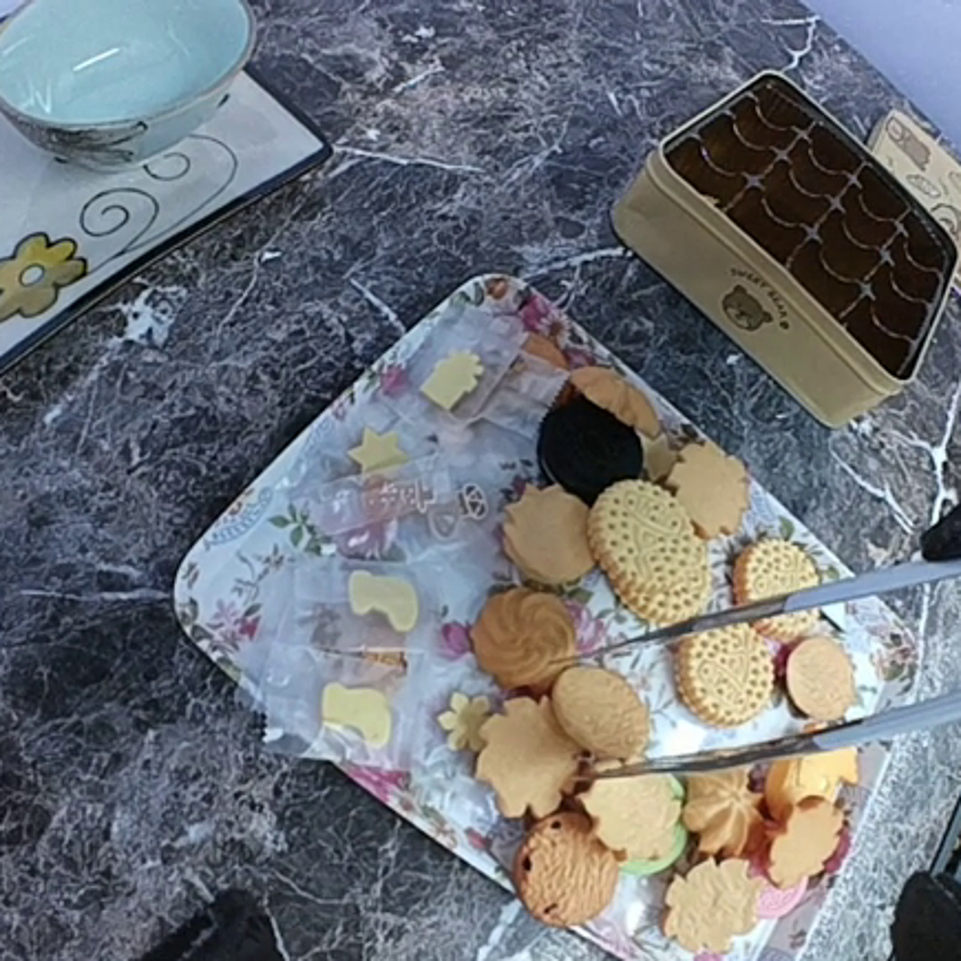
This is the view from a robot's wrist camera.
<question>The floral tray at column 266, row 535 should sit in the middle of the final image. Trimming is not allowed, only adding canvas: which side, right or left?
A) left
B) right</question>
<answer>A) left</answer>
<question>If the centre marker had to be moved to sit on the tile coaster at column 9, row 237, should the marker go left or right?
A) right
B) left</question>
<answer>B) left</answer>
